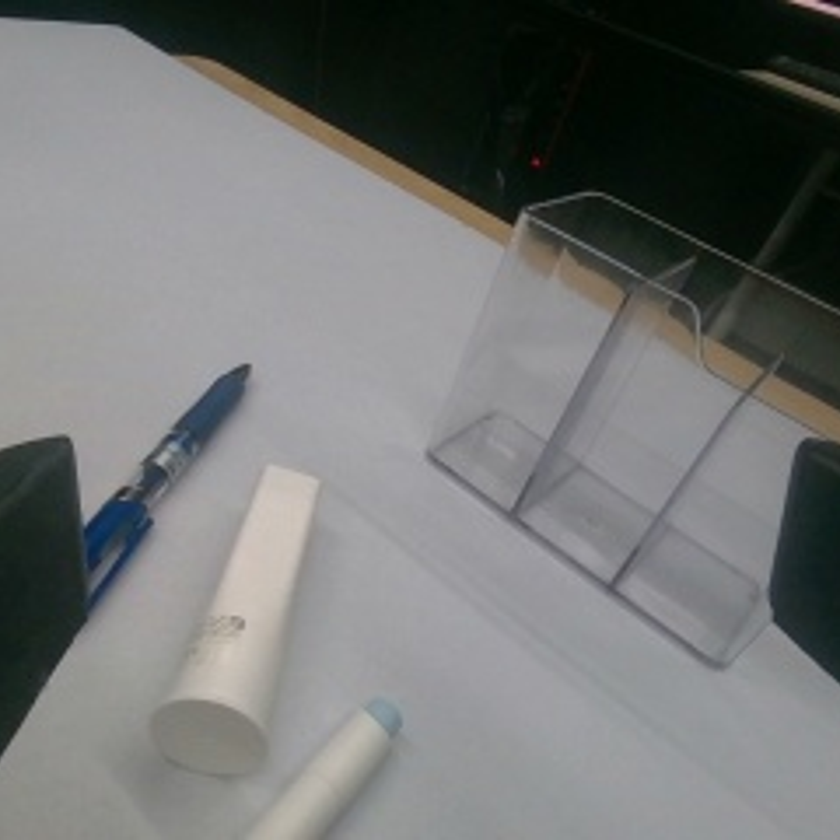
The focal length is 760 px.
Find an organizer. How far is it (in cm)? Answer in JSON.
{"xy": [656, 372], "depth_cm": 22.3}
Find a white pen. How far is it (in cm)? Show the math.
Location: (320, 796)
Edges: (308, 763), (351, 799)
Size in the image = sqrt((351 - 308)^2 + (799 - 763)^2) = 56 px
Physical size ≈ 1.2 cm
Distance from the camera = focal length * physical size / size in the image = 760 * 1.2 / 56 = 16.3 cm
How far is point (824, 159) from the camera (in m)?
1.463
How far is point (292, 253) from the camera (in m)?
0.406
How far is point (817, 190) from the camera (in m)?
1.485
